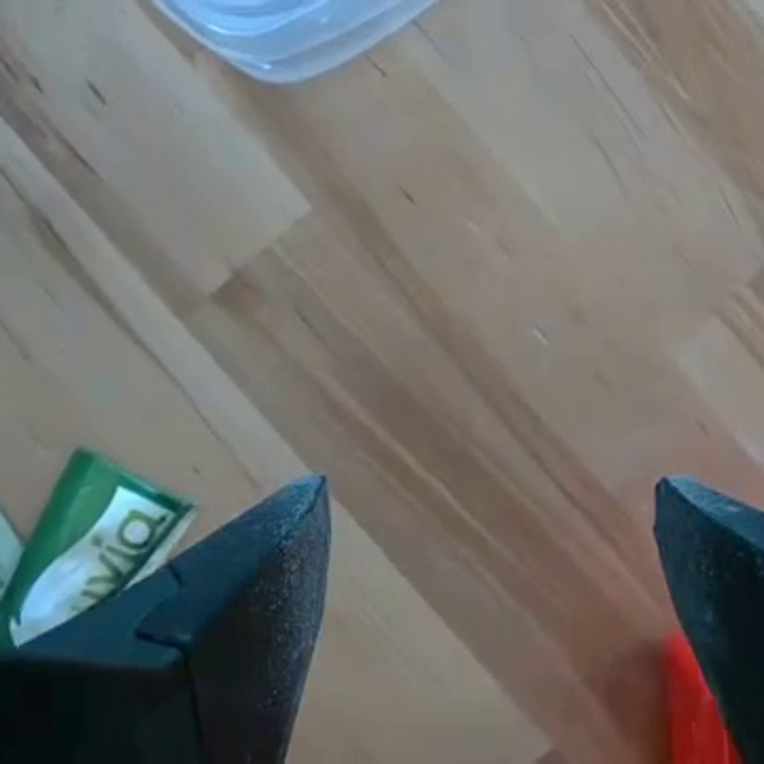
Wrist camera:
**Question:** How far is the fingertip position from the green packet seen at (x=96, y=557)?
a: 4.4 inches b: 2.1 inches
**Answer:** a

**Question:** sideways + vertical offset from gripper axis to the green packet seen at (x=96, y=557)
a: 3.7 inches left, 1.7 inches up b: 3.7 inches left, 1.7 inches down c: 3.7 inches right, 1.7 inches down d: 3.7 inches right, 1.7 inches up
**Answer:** b

